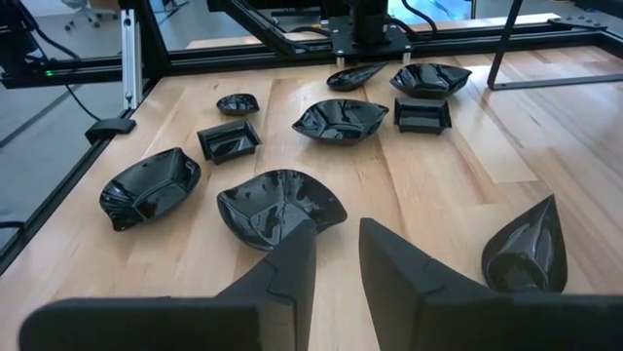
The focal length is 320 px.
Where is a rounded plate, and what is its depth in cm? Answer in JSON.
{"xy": [277, 204], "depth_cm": 26.9}
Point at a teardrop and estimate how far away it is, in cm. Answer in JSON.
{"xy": [527, 248], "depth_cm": 22.7}
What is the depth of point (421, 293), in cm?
6.1
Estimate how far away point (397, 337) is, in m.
0.074
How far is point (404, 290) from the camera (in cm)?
7.0
